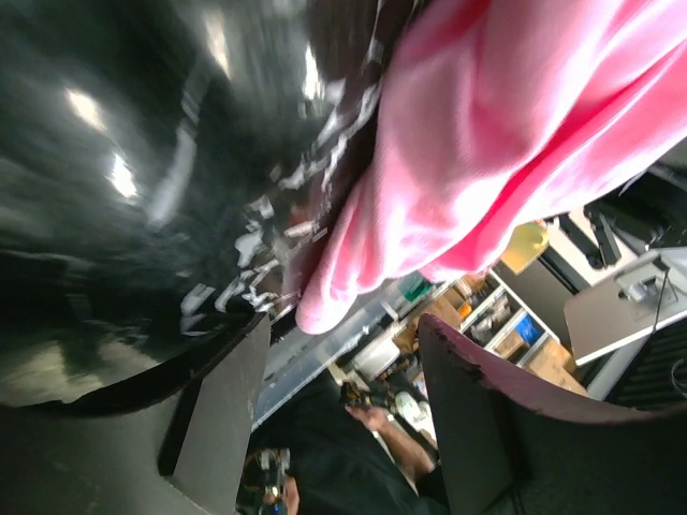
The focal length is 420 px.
Which way to the pink cloth at pixel (523, 107) from the tool tip, left or right?
[A] right
[B] left
A
Camera-to-pink cloth at pixel (523, 107) range?
[A] 70 mm
[B] 132 mm
A
